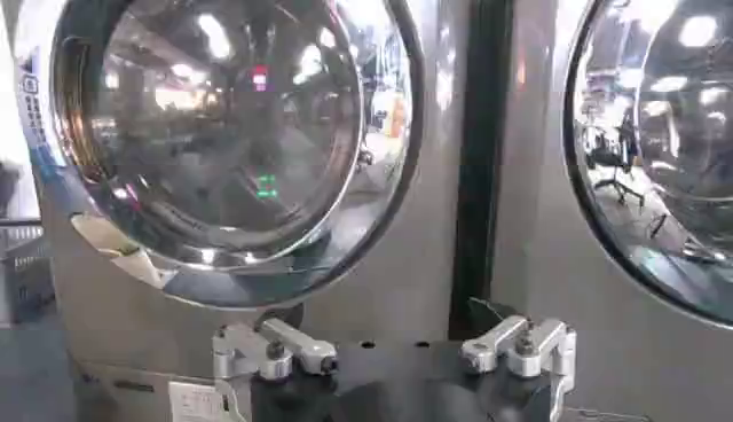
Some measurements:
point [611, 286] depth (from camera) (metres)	0.546
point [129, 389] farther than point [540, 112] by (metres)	0.128
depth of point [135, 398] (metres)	0.647
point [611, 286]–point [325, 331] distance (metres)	0.436
